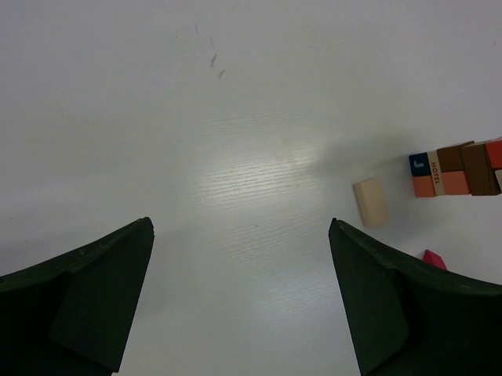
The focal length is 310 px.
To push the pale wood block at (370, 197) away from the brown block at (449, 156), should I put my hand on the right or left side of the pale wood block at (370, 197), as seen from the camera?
right
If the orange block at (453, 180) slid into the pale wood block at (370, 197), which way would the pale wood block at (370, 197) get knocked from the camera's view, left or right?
left
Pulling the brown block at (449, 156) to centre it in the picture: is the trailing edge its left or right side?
right
